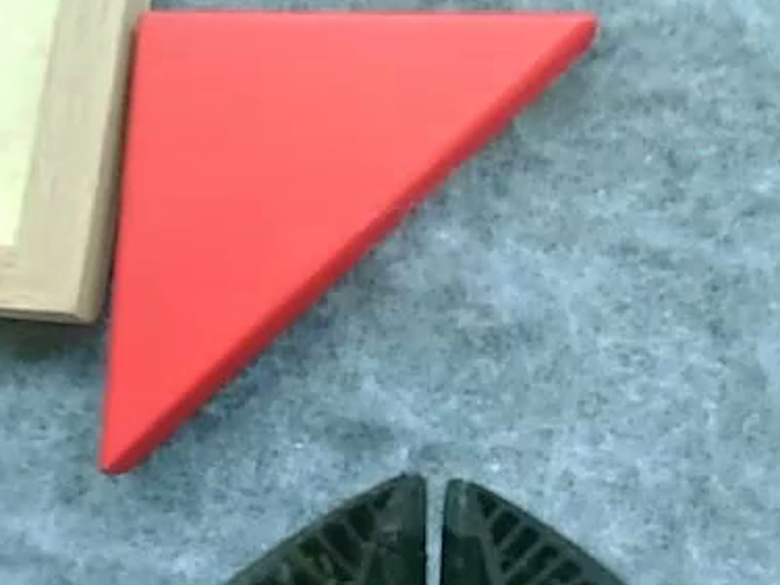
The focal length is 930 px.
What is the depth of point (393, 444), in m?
0.138
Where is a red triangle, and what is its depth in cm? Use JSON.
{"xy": [287, 133], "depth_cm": 13.4}
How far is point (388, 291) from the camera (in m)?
0.142
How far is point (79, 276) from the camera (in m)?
0.131
